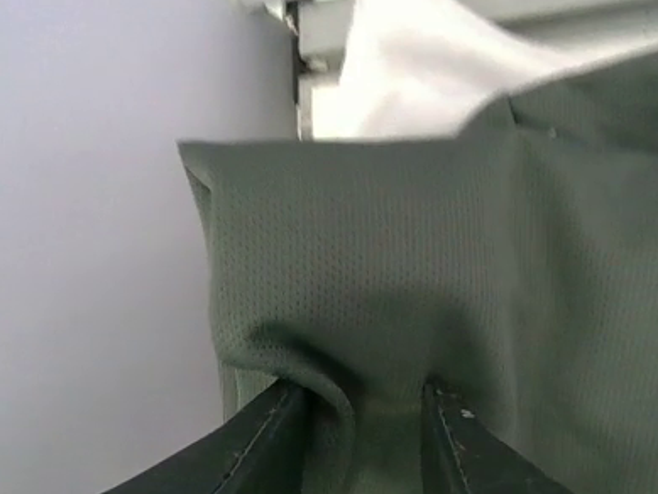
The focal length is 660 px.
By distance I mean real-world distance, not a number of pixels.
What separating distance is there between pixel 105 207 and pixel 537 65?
143mm

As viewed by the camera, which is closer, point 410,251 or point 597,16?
point 410,251

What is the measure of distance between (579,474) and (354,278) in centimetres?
7.2

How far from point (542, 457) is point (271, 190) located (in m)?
0.088

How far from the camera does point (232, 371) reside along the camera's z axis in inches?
5.55

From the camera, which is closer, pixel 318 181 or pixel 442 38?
pixel 318 181

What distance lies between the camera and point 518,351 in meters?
0.145

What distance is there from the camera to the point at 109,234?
0.217m

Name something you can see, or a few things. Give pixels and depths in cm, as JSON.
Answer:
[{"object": "wall", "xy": [19, 239], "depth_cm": 18.9}]

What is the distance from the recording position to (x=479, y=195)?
13.8cm

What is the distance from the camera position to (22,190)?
0.191 metres

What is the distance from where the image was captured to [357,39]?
0.763ft

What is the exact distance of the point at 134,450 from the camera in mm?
218

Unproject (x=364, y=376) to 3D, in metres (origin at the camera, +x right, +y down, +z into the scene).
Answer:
(0.007, 0.027, 0.136)

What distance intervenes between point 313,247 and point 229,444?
4.3 cm

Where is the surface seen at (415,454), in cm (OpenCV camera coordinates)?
(1.9, 4.6, 14.2)

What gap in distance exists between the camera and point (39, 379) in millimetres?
191
